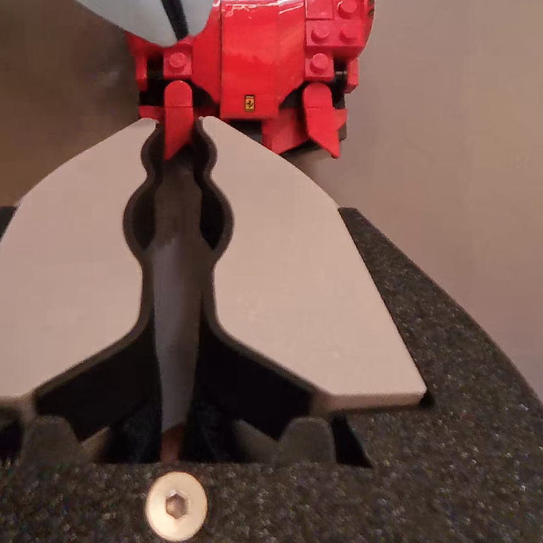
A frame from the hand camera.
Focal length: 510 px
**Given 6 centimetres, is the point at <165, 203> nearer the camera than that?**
nope

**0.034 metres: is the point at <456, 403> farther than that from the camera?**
yep

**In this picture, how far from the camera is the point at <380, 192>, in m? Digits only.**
0.162

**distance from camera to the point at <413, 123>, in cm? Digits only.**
16.5

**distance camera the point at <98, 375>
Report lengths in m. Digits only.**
0.070

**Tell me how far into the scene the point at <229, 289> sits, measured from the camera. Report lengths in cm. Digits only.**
8.1

